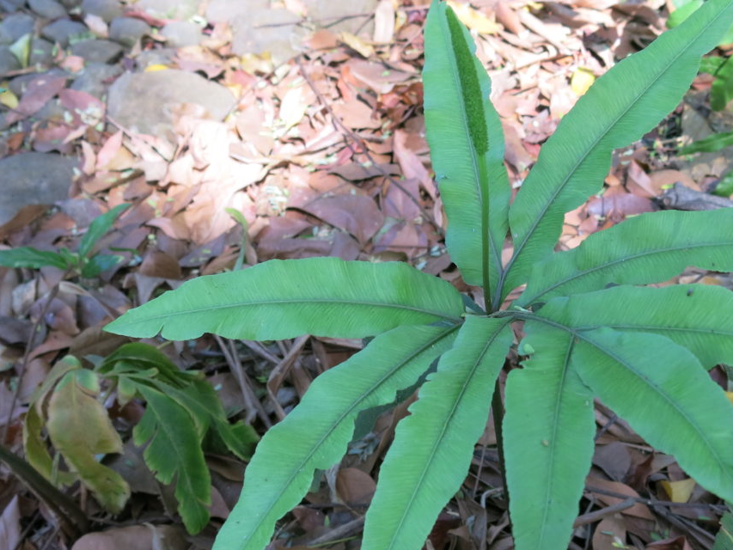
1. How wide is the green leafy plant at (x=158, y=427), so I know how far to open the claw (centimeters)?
Around 13.9 centimetres, I'd say.
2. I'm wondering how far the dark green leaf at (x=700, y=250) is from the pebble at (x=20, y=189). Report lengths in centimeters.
Best guess: 71.7 centimetres.
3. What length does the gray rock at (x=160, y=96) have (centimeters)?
I'd put the gray rock at (x=160, y=96) at 13.8 centimetres.
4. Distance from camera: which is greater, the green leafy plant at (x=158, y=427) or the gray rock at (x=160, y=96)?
The more distant is the gray rock.
